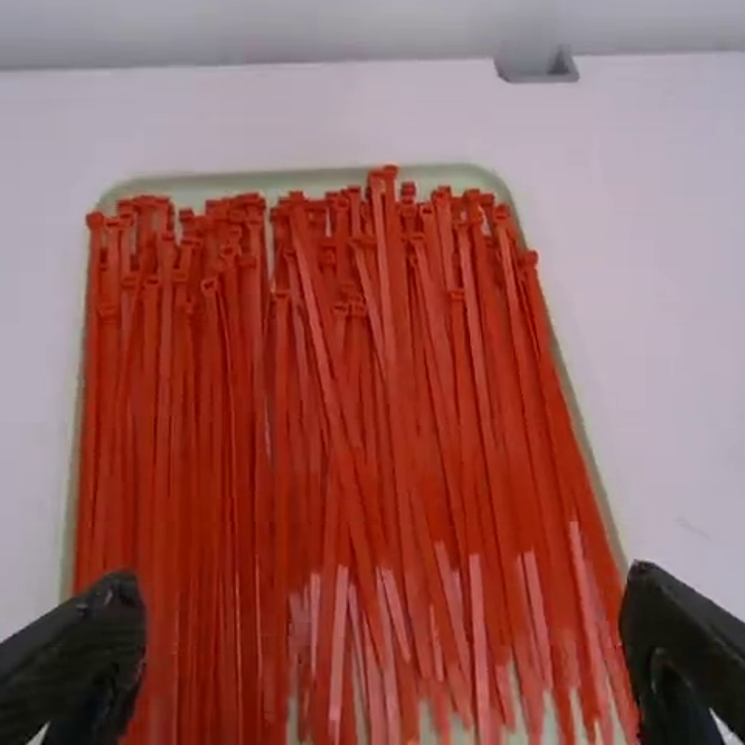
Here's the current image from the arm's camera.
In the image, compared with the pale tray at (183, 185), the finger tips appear lower.
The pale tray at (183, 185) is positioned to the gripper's left.
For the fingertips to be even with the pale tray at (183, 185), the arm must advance 12.9 in.
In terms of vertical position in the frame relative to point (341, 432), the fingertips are further down.
